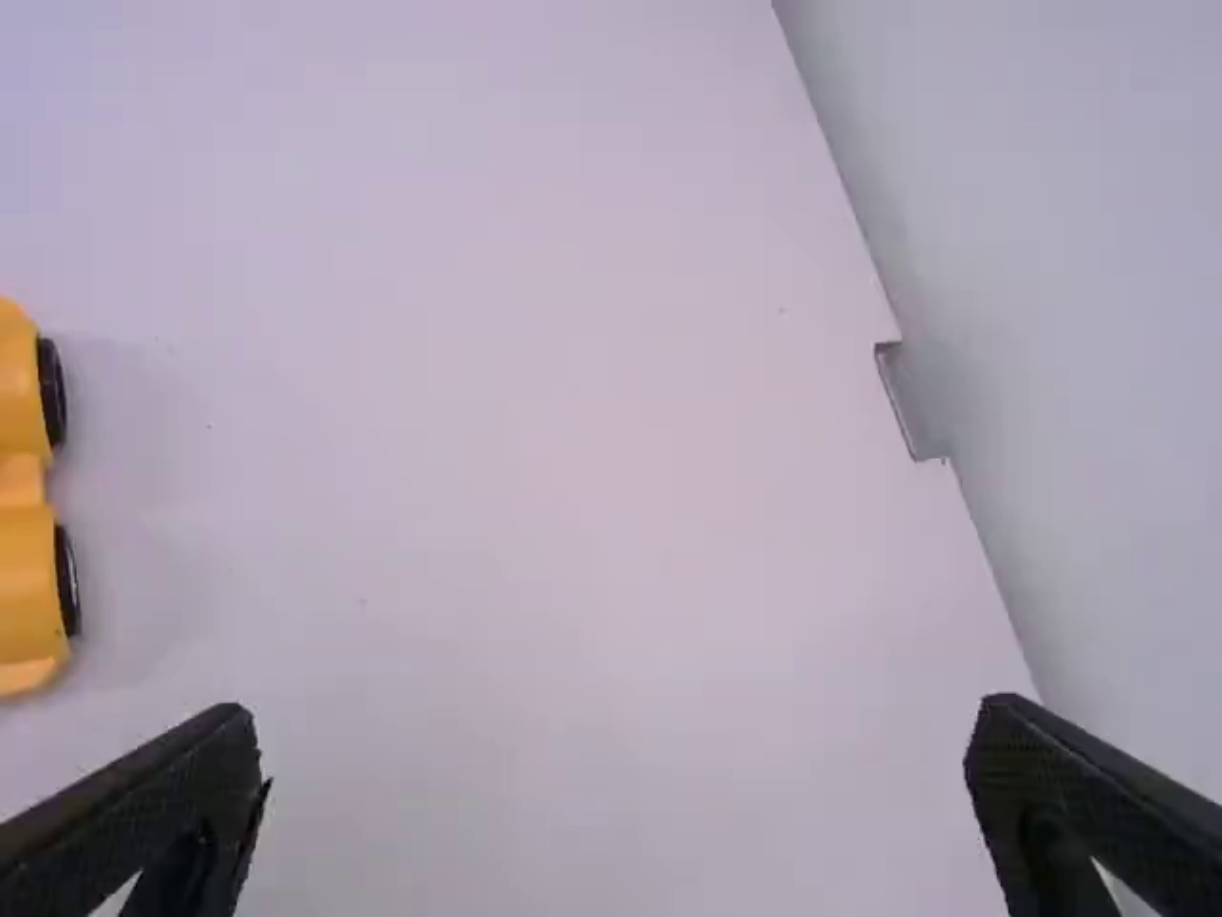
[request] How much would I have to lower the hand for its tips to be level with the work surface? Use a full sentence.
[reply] The fingertips are 14.0 cm off the work surface.
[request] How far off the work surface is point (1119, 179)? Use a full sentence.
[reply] Point (1119, 179) is 11.2 cm above the work surface.
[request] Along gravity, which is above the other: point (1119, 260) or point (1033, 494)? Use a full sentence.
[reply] Of point (1119, 260) and point (1033, 494), point (1119, 260) is higher.
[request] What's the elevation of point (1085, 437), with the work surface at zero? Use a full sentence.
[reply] Point (1085, 437) is 5.7 cm above the work surface.
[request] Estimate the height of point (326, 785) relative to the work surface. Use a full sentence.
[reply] Relative to the work surface, the height of point (326, 785) is 0.0 cm.
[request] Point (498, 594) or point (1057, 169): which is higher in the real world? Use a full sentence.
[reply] Of point (498, 594) and point (1057, 169), point (1057, 169) is higher.
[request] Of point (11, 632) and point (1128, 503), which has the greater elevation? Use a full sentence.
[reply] The one that's higher is point (1128, 503).
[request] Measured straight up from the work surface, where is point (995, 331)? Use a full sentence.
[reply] Point (995, 331) is 3.6 cm above the work surface.
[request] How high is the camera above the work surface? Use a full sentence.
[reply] The lens's height over the work surface is 22.6 cm.
